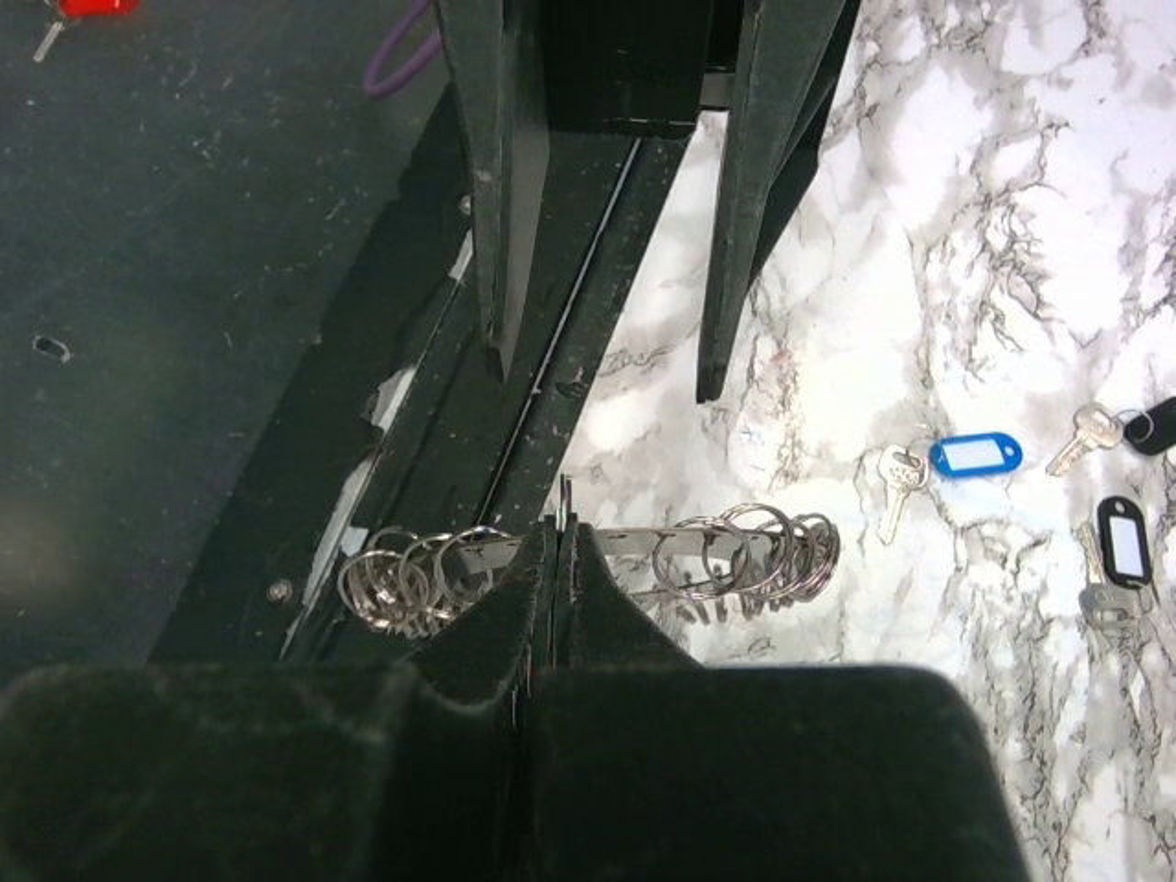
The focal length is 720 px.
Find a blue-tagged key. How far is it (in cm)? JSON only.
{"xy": [995, 451], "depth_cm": 37.6}
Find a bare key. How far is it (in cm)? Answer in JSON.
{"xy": [1096, 427], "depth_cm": 38.3}
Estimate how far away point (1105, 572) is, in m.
0.357
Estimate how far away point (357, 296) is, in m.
0.407
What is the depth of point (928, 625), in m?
0.349
